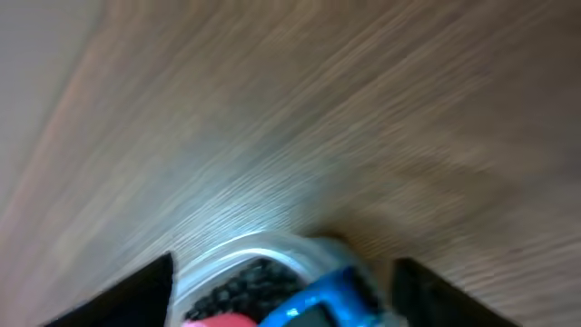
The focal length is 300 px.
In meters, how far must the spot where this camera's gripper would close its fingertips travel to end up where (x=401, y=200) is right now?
0.100

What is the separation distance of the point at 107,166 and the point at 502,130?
0.356 metres

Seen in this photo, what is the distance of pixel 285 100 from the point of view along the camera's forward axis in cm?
20.3

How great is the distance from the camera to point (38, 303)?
0.452 meters

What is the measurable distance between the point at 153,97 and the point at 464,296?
0.283 m

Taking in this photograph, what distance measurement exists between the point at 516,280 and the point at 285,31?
7.66 inches

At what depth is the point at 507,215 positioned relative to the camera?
0.144m

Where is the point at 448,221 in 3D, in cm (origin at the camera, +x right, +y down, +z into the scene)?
(8.6, 3.1, 15.7)

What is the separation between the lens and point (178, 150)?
26.3cm

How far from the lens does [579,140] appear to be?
0.422 feet

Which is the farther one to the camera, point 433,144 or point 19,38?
point 19,38

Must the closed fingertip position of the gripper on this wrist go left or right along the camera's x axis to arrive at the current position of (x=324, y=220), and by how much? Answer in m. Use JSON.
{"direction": "right", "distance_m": 0.025}

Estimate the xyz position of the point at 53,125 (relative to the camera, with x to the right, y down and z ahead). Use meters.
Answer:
(-0.312, -0.049, 0.387)

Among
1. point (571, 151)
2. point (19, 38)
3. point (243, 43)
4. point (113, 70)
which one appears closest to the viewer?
point (571, 151)

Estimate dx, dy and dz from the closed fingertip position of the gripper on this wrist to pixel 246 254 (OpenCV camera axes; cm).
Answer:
(-1.8, 0.7, 3.8)

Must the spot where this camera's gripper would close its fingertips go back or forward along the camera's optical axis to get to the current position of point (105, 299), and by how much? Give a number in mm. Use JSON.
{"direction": "back", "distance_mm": 31}

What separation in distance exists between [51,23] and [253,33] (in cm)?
32.1

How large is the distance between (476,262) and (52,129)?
48.6 cm

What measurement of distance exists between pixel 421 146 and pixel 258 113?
113 mm

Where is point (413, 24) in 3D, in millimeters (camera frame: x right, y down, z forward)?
(69, -75, 160)

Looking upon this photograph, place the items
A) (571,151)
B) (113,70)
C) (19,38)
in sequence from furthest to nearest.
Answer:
1. (19,38)
2. (113,70)
3. (571,151)

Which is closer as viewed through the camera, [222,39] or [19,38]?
[222,39]

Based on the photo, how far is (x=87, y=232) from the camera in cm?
35.9

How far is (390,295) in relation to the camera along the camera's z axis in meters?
0.176

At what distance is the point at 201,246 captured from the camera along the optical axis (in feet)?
0.842

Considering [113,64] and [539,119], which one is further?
[113,64]

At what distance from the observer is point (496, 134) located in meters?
0.144
